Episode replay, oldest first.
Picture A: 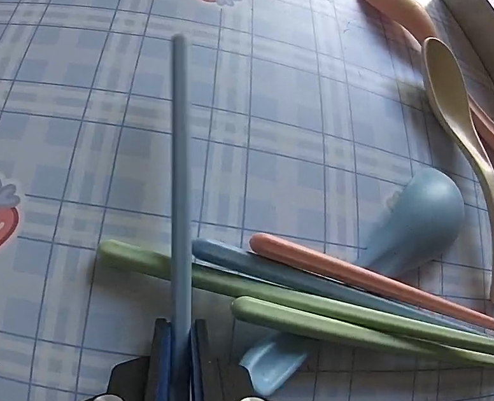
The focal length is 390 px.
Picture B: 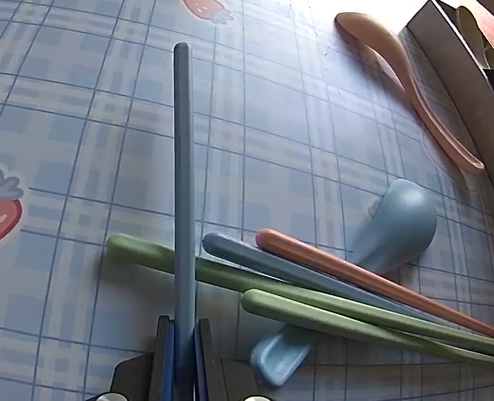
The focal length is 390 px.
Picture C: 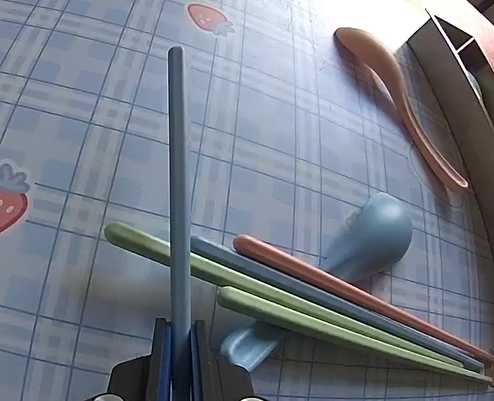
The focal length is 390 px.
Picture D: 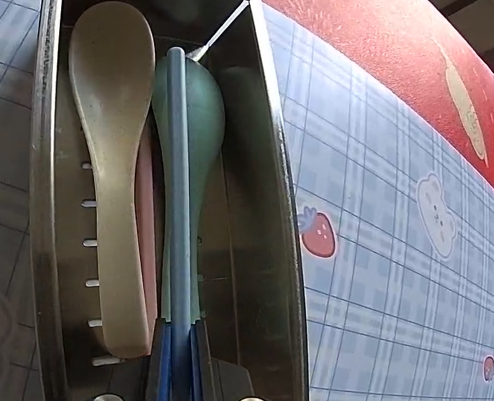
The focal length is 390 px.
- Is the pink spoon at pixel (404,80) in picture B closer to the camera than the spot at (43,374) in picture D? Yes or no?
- No.
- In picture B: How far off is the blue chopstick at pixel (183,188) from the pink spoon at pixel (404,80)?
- Roughly 7.6 in.
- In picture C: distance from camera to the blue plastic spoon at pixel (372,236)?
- Roughly 7.3 in.
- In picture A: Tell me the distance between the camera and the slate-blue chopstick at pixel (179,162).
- Roughly 5.1 in.
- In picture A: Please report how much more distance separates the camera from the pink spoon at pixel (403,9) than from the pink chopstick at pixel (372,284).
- Roughly 2.9 in.
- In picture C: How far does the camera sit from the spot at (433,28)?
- Roughly 11.6 in.
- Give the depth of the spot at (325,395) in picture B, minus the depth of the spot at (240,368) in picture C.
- 1.7 in.
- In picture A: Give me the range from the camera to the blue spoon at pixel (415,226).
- Roughly 6.1 in.
